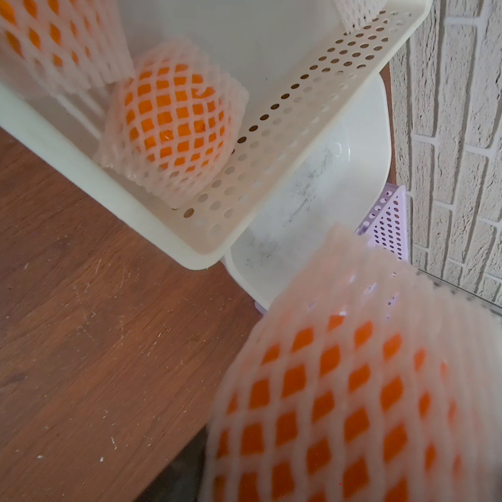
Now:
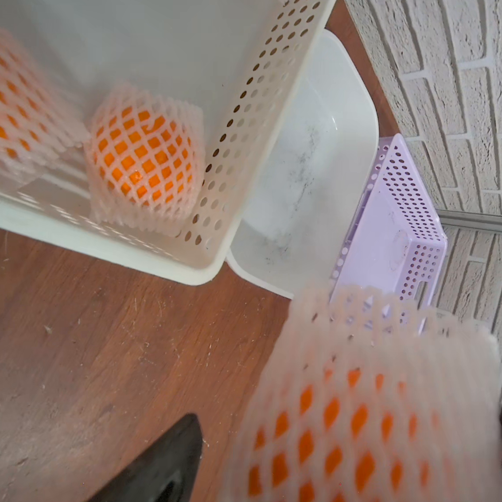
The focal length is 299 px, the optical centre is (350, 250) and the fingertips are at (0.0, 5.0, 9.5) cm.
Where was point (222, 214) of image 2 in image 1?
[236, 203]
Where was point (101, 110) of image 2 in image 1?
[152, 55]
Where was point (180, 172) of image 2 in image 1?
[211, 147]
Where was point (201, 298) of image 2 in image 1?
[169, 280]
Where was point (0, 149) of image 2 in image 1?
[47, 53]
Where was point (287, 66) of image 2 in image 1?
[338, 89]
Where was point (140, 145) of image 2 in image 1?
[184, 106]
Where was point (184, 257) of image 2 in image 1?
[182, 233]
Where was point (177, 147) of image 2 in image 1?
[217, 122]
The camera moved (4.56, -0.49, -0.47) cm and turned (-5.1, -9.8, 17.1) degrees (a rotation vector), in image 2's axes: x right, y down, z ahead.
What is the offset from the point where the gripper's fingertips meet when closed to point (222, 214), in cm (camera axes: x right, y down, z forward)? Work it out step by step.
Match in image 1: (236, 203)
Lens distortion: small
With the camera's turn undone = (236, 203) rotated by (5.1, 9.8, -17.1) degrees = (278, 206)
Disparity in x = 278 - 222 = 56 px
Pixels from centre = 278 - 350 = -72 px
Depth = (focal length * move right - pixels from centre * move ahead) / disparity = (299 * 4.56 - (-72) * (-0.47)) / 56 = (1363.44 - 33.84) / 56 = 1329.6 / 56 = 23.7 cm
Right of the camera: about -10.2 cm
Down from the camera: about -2.7 cm
From the fingertips = (right, down, depth) - fingertips = (-10.2, -2.7, 23.7) - (0.0, 5.0, 9.5) = (-10.2, -7.7, 14.2) cm
Would closing now pinch that exact spot? no
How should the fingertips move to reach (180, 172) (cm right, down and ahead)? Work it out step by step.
Match in image 1: (211, 147)
Lens distortion: small
With the camera's turn undone = (211, 147) rotated by (5.1, 9.8, -17.1) degrees = (239, 162)
Disparity in x = 239 - 180 = 59 px
Pixels from centre = 239 - 350 = -111 px
Depth = (focal length * move right - pixels from centre * move ahead) / disparity = (299 * 4.56 - (-111) * (-0.47)) / 59 = (1363.44 - 52.17) / 59 = 1311.27 / 59 = 22.2 cm
Right of the camera: about -12.7 cm
Down from the camera: about -5.5 cm
From the fingertips = (right, down, depth) - fingertips = (-12.7, -5.5, 22.2) - (0.0, 5.0, 9.5) = (-12.7, -10.5, 12.7) cm
Would closing now pinch that exact spot? no
